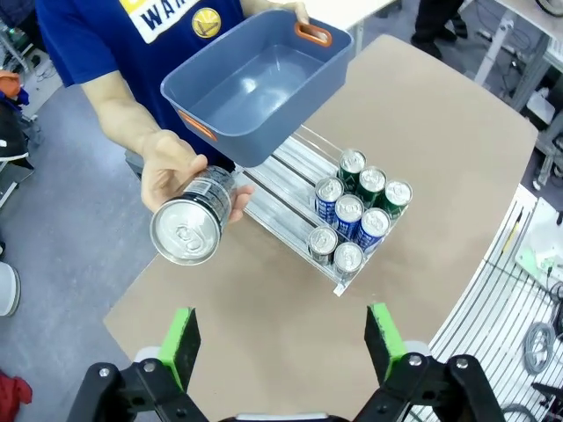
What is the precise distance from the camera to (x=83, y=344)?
149.4 centimetres

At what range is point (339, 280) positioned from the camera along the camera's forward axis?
63.6cm

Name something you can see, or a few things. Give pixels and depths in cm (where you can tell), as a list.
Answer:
- white wire dispenser (290, 212)
- dark blue tub (254, 83): 54.9 cm
- black can (195, 224)

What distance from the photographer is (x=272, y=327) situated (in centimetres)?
63.3

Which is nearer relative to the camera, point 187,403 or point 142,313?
point 187,403

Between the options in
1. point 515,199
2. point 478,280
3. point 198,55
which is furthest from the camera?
point 515,199

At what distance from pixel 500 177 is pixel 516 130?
0.192 m

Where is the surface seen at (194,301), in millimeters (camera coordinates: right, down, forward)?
(-196, 194, 669)

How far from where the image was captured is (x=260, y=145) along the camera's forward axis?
430mm

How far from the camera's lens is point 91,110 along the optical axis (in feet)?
7.050

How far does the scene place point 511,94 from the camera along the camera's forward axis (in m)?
1.786

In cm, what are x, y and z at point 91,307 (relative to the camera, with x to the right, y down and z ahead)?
(-112.3, 55.1, 157.6)

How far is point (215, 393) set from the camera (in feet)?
1.950

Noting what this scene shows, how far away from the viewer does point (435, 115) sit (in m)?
0.761

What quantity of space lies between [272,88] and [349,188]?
253 millimetres

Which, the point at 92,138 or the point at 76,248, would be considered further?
the point at 92,138

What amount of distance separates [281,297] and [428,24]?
213.0 cm

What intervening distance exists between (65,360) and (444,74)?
2.331m
